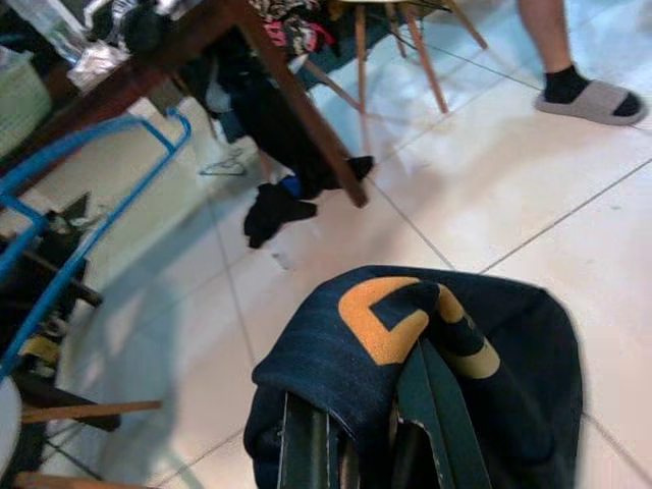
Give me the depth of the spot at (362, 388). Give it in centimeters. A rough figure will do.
About 7 cm
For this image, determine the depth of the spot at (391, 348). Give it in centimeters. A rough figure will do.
About 7 cm
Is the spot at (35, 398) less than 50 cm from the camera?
Nope
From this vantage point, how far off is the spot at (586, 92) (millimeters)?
About 989 mm
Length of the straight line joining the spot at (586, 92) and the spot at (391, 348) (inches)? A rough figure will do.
About 46 in
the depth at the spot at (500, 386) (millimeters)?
About 112 mm
